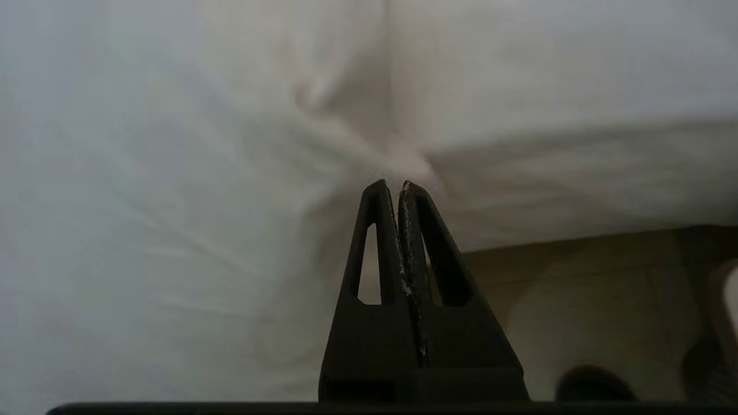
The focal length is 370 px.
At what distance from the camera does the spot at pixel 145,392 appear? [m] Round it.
about 0.20 m

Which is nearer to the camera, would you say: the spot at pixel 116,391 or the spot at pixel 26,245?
the spot at pixel 26,245

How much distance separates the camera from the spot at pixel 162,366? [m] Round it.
about 0.19 m

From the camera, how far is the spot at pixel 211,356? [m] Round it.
about 0.20 m

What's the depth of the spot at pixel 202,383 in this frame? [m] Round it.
about 0.20 m

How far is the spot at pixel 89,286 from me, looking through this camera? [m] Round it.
about 0.19 m

